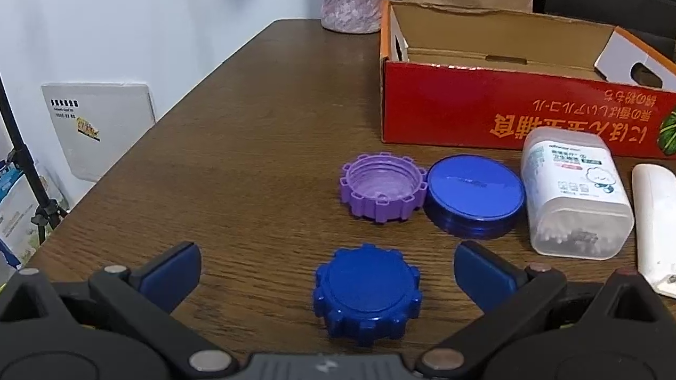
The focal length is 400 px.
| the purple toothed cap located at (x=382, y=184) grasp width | 2.1 inches |
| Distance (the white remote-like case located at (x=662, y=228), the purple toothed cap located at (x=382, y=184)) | 7.8 inches |
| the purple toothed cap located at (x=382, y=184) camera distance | 9.6 inches |
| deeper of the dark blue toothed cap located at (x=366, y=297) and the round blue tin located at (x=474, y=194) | the round blue tin |
